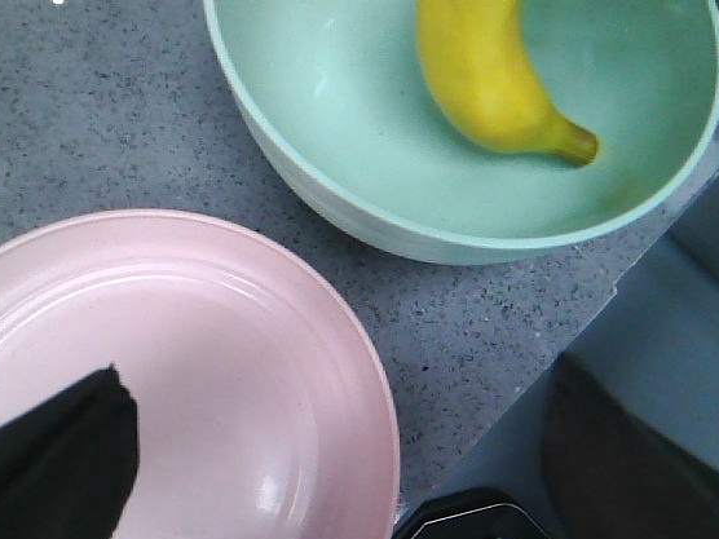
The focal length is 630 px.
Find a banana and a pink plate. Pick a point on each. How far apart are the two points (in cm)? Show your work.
Banana: at (482, 80), depth ~ 26.6 cm
Pink plate: at (259, 513), depth ~ 25.5 cm
Difference across the image ~ 19.9 cm
Depth difference = 26.6 - 25.5 = 1.1 cm
Straight-line distance = sqrt(difference across the image**2 + depth difference**2) = sqrt(19.9**2 + 1.1**2) = 19.9 cm
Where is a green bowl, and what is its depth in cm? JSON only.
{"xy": [336, 106], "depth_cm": 30.1}
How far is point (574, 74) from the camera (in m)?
0.300
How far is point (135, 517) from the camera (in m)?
0.249
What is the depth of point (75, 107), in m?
0.305
